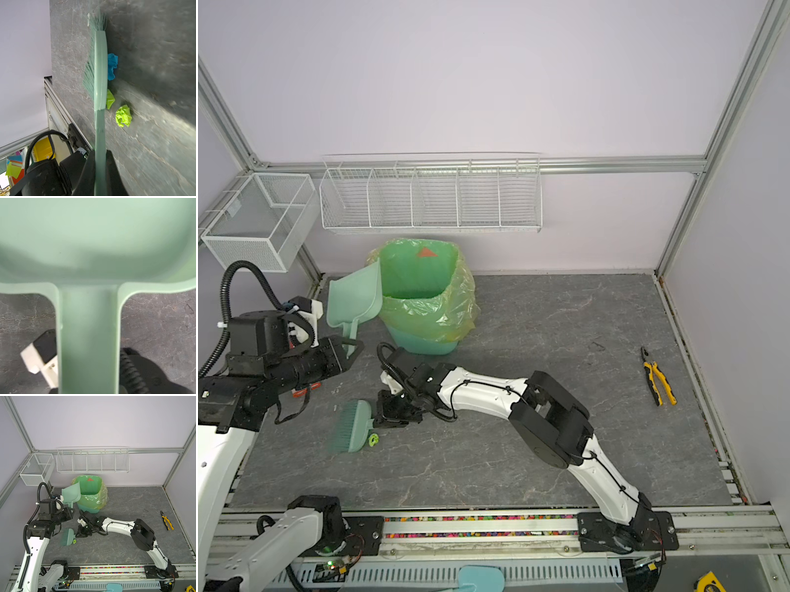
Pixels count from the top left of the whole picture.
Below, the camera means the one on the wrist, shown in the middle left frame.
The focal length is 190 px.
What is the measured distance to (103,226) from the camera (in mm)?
111

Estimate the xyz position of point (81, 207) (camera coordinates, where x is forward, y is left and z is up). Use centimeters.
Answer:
(11.0, 1.0, 4.9)

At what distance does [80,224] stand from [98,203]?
16 millimetres

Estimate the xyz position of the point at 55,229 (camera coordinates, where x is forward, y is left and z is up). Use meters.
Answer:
(0.109, 0.026, 0.037)

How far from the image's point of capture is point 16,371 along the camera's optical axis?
33.3cm

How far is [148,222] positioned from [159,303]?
506 millimetres

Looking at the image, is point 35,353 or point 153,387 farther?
point 35,353

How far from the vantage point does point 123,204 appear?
11.1 cm

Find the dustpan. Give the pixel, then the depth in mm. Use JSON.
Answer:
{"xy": [88, 200], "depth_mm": 110}

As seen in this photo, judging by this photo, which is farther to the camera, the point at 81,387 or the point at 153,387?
the point at 153,387

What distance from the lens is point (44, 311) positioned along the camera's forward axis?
15.26 inches

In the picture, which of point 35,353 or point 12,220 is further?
point 35,353

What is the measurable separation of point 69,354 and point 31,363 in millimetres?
176

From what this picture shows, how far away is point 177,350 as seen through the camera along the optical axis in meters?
0.579

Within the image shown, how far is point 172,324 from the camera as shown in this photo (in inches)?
23.62

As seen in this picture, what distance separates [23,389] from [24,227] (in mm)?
310

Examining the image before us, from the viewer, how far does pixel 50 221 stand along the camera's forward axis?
0.357ft

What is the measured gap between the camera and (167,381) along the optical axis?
154 mm
